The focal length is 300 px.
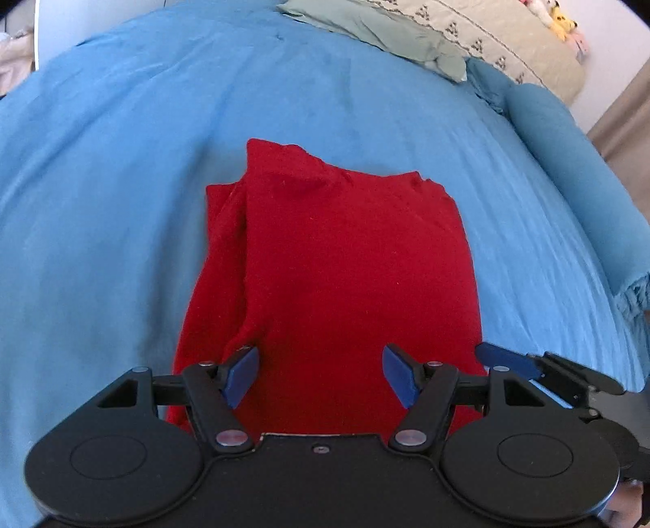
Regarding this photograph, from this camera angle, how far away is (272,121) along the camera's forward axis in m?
0.282

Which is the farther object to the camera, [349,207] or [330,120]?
[330,120]

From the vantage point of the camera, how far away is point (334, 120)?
1.090 ft

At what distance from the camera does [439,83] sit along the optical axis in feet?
2.258

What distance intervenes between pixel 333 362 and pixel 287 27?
71.8cm

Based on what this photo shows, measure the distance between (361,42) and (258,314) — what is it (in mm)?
871

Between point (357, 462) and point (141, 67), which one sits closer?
point (357, 462)

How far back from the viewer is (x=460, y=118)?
0.546m

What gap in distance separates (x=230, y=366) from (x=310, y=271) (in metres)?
0.084

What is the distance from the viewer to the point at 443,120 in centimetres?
48.5

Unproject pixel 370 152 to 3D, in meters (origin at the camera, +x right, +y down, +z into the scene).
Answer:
(0.050, -0.154, 0.326)

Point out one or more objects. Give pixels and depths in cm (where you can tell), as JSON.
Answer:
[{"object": "blue bedspread", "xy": [121, 182], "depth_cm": 17.6}, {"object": "red garment", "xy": [336, 260], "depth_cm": 18.8}, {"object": "rolled blue blanket", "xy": [581, 182]}, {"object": "patterned cover", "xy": [507, 48]}, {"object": "green pillow", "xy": [386, 36], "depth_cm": 67.8}]

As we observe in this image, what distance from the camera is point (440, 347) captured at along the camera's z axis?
186 mm

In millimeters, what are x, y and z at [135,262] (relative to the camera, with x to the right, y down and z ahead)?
(-120, -13, 158)

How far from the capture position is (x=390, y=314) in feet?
0.604

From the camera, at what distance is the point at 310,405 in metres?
0.150

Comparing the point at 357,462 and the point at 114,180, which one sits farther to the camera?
the point at 114,180

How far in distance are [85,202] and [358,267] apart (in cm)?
20.2
